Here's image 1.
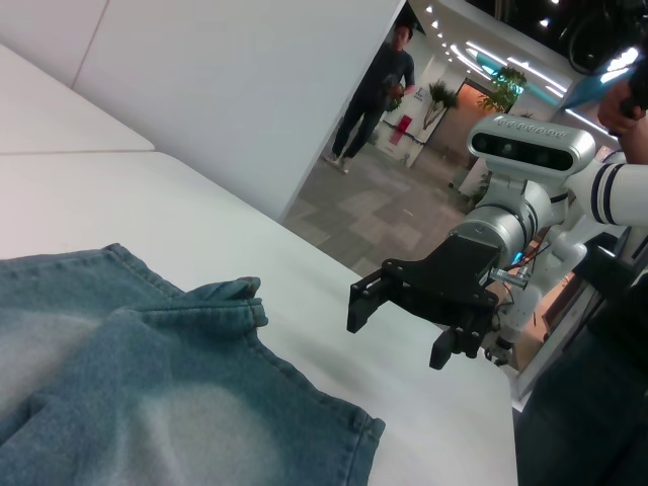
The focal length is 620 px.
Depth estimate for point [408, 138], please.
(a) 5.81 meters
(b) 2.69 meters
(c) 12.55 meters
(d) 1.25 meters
(a)
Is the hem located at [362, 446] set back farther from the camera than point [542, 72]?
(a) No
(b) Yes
(a)
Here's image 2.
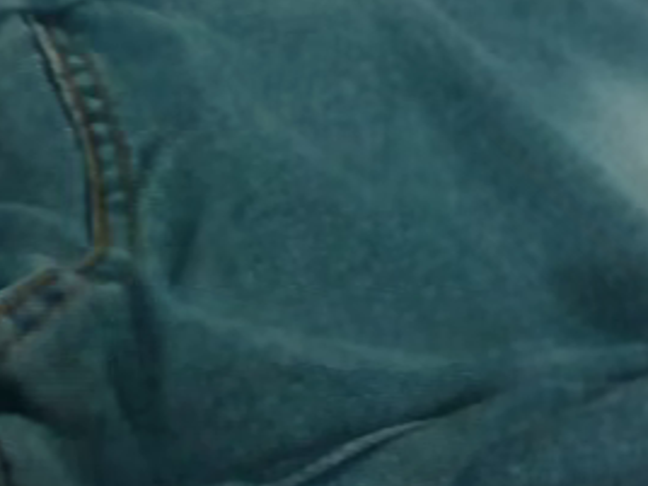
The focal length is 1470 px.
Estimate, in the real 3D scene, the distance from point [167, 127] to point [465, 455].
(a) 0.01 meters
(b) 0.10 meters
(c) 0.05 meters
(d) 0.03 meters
(b)
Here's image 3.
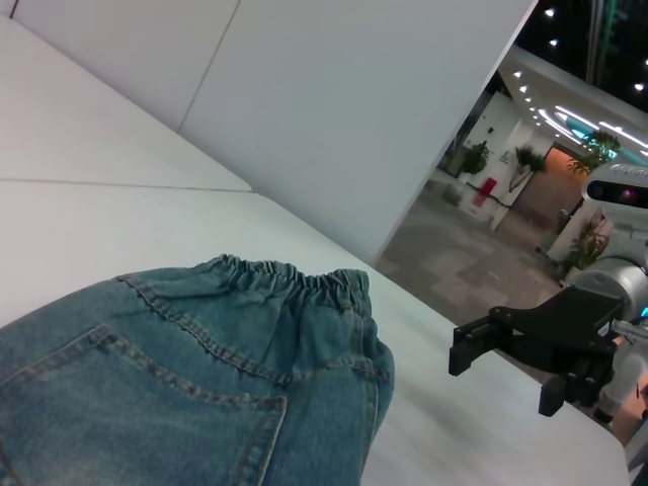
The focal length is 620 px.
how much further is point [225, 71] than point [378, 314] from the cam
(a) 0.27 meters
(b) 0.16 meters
(a)
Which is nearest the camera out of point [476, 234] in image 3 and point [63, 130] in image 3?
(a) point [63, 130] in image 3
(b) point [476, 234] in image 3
(a)
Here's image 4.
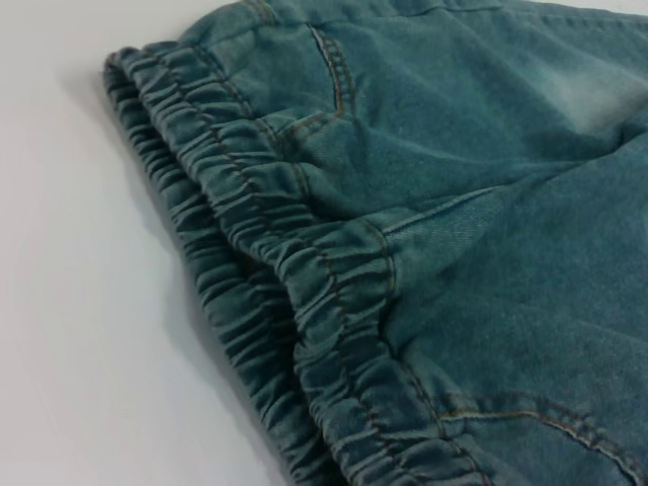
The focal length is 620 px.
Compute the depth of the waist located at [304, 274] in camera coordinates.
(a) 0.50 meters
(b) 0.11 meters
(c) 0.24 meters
(c)
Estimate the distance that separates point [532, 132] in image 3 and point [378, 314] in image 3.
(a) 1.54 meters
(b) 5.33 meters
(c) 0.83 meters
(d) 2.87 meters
(b)
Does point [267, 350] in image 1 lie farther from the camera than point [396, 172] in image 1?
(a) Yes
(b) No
(b)
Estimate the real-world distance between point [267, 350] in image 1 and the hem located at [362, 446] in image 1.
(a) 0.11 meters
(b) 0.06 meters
(a)
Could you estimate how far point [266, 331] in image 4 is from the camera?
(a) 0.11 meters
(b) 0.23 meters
(b)
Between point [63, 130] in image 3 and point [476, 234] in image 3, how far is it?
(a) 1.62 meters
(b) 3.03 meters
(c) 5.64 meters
(c)
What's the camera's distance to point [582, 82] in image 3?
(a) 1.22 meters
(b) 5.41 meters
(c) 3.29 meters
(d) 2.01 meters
(b)
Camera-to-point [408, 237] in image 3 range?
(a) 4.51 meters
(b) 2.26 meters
(a)
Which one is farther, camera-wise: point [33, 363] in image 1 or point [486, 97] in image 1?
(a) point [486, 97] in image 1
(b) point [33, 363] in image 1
(a)
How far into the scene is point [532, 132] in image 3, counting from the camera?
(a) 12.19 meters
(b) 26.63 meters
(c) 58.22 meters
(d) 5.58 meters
(d)
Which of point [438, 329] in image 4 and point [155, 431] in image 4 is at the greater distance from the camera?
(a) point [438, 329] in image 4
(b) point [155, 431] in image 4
(a)
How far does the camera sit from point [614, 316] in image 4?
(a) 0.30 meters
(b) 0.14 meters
(a)
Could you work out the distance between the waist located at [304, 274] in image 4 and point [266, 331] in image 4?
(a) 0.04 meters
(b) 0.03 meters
(b)
